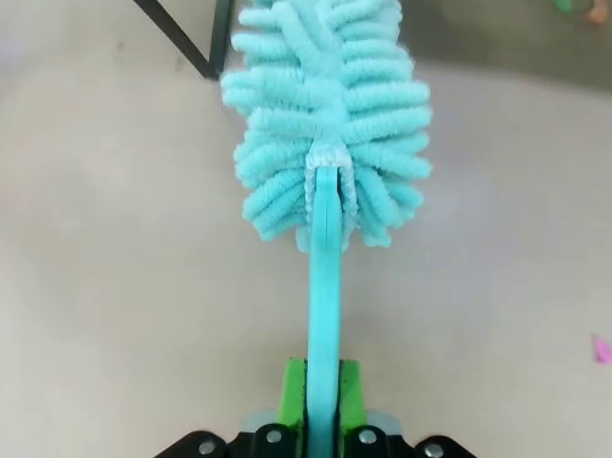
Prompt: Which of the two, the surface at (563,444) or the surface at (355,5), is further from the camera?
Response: the surface at (563,444)

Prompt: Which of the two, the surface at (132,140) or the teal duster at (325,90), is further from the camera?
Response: the surface at (132,140)

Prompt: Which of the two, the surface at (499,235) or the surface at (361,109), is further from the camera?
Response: the surface at (499,235)

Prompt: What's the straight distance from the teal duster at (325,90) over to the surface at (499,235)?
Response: 0.199 meters

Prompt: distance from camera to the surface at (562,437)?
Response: 0.259 meters

